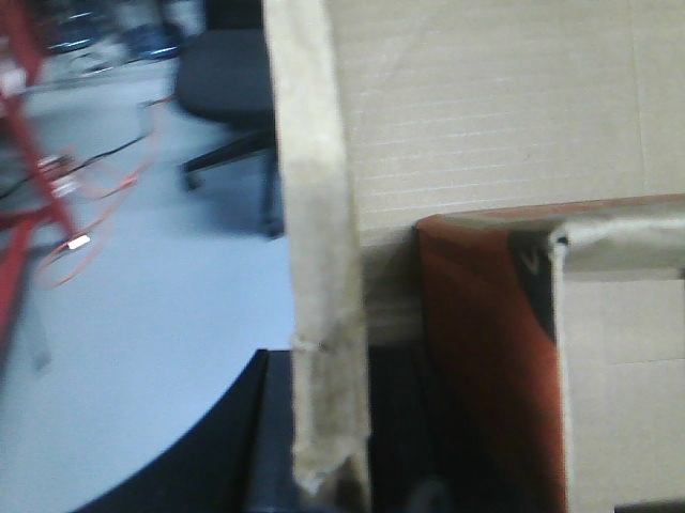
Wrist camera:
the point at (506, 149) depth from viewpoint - 249 millimeters
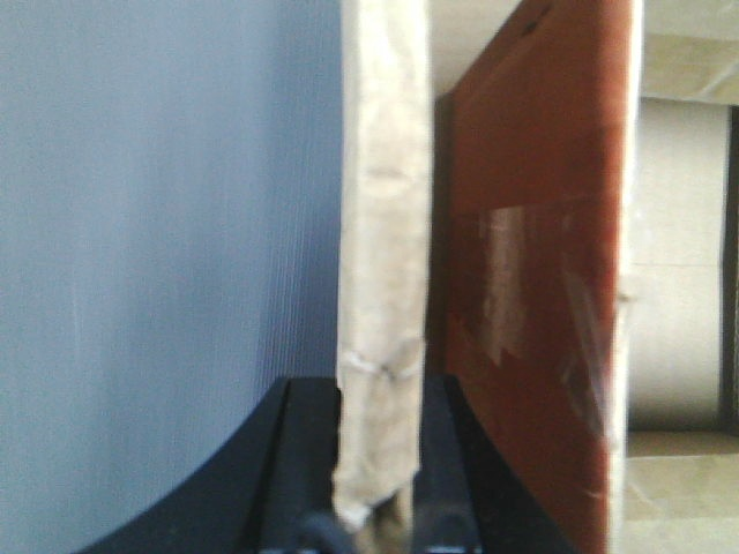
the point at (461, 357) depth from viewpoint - 204 millimeters
